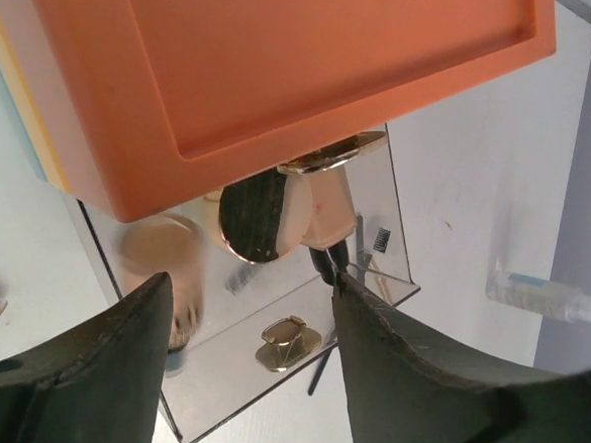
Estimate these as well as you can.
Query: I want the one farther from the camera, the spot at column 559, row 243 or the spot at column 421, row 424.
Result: The spot at column 559, row 243 is deeper.
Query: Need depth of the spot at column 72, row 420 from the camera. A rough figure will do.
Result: Around 7 cm.
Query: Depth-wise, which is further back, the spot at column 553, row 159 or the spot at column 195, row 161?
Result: the spot at column 553, row 159
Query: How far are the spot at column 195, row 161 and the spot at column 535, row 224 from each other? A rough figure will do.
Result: The distance is about 63 cm.
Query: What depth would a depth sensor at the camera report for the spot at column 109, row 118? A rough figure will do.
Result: The depth is 8 cm.
